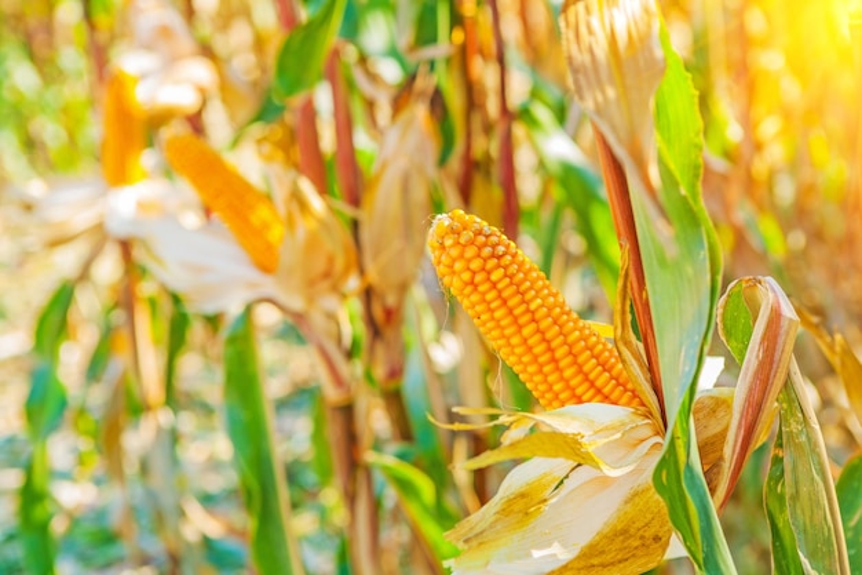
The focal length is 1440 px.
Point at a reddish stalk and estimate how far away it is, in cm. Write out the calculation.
Position in the image: (636, 262)
Edges: (595, 127), (667, 419)
Apparent size = √((667 − 595)² + (419 − 127)²) = 301 px
Actual size ≈ 17.1 cm
Depth = focal length × actual size / apparent size = 1440 × 17.1 / 301 = 81.8 cm
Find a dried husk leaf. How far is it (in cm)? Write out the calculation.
Position in the image: (398, 204)
Edges: (379, 320), (417, 80)
Apparent size = √((417 − 379)² + (320 − 80)²) = 243 px
Actual size ≈ 20.8 cm
Depth = focal length × actual size / apparent size = 1440 × 20.8 / 243 = 123.3 cm
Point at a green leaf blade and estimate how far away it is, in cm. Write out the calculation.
Position in the image: (416, 501)
Edges: (372, 451), (453, 556)
Apparent size = √((453 − 372)² + (556 − 451)²) = 133 px
Actual size ≈ 11.4 cm
Depth = focal length × actual size / apparent size = 1440 × 11.4 / 133 = 123.4 cm
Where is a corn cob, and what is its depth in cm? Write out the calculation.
Position in the image: (525, 317)
Edges: (434, 221), (629, 406)
Apparent size = √((629 − 434)² + (406 − 221)²) = 269 px
Actual size ≈ 15.5 cm
Depth = focal length × actual size / apparent size = 1440 × 15.5 / 269 = 83.0 cm
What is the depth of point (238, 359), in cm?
123.6
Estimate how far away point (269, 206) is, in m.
1.23
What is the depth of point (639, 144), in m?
0.79
